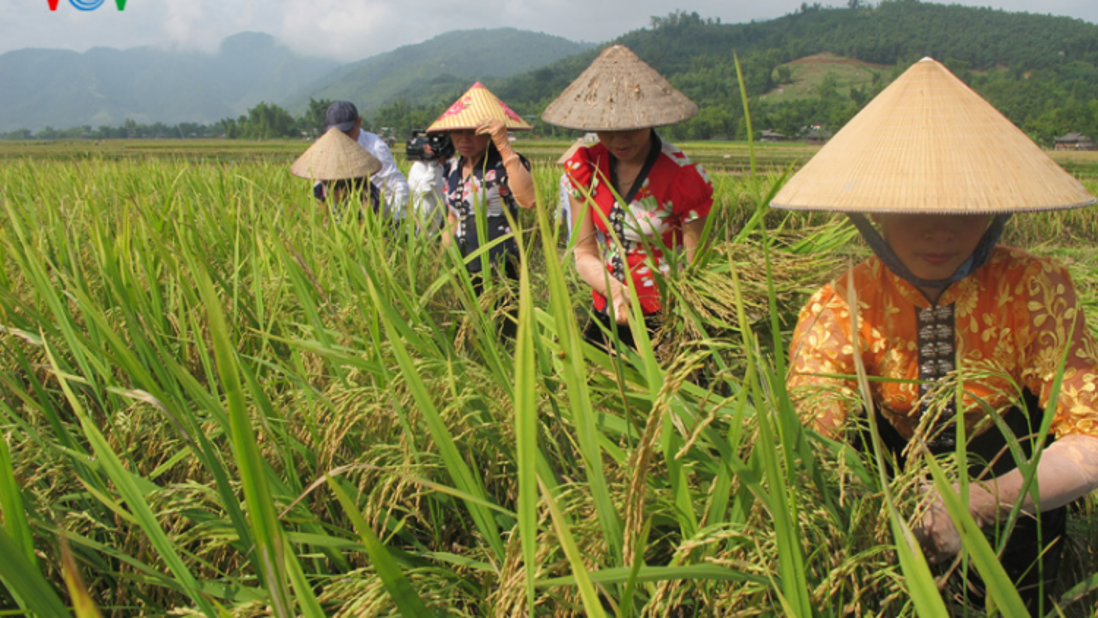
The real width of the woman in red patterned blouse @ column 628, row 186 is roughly 37 cm.
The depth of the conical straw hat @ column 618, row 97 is 208 cm.
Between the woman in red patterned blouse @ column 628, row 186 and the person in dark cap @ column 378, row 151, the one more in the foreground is the woman in red patterned blouse.
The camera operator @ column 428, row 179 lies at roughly 314 cm from the camera.
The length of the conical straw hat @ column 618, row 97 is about 41 cm.
